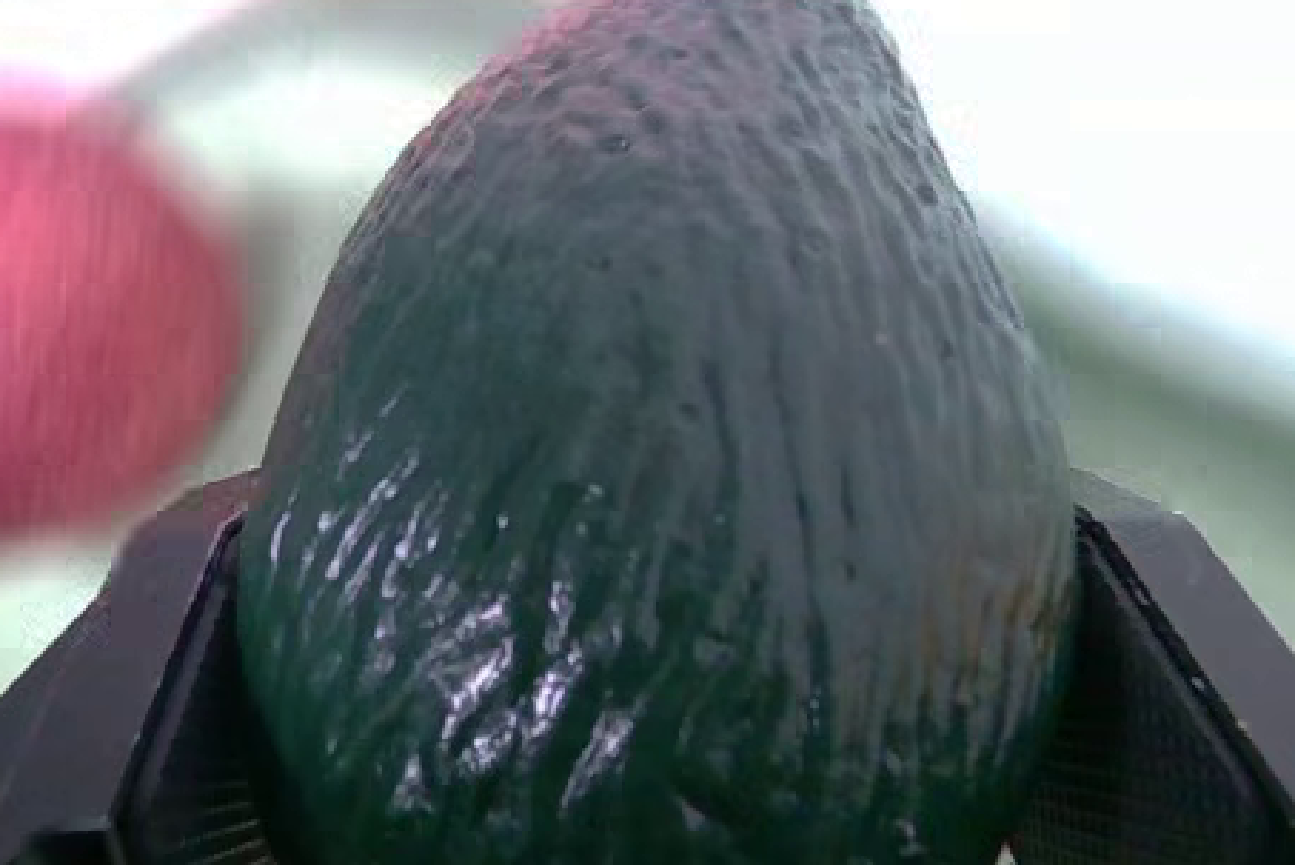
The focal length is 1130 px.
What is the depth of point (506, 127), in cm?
7.5
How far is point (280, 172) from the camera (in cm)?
18.0
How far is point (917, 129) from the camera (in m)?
0.083
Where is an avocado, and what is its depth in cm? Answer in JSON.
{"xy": [657, 549], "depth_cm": 5.9}
